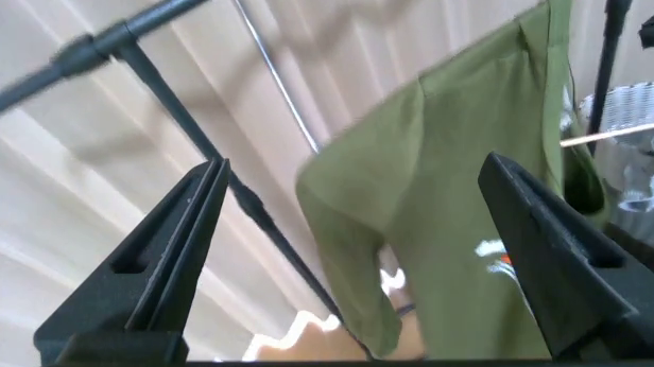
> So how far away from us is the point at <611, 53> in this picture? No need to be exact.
67 cm
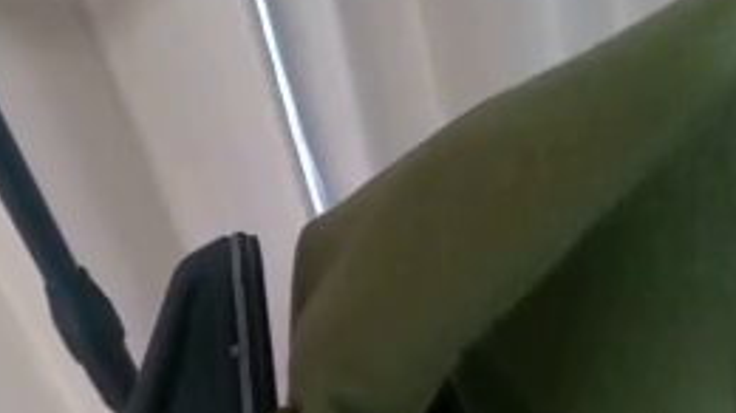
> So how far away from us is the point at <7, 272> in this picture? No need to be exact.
73 cm
